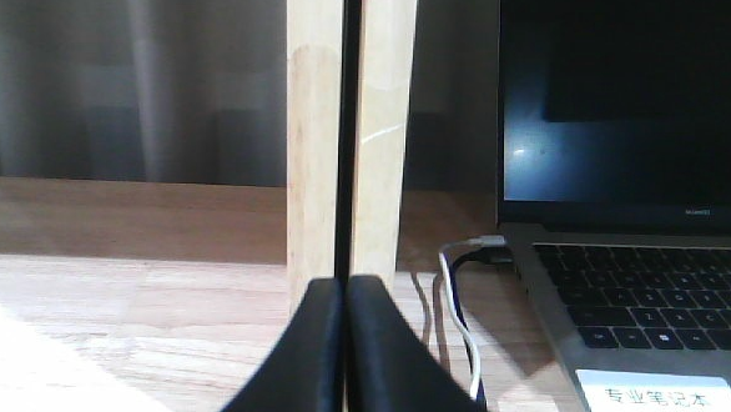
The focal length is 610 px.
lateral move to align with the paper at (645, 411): 15.5 cm to the right
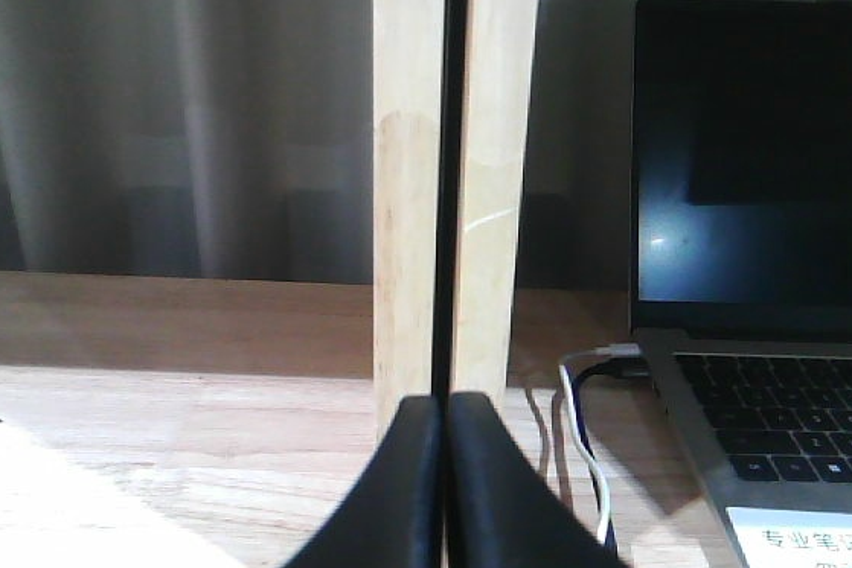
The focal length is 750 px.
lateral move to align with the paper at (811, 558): 15.5 cm to the right
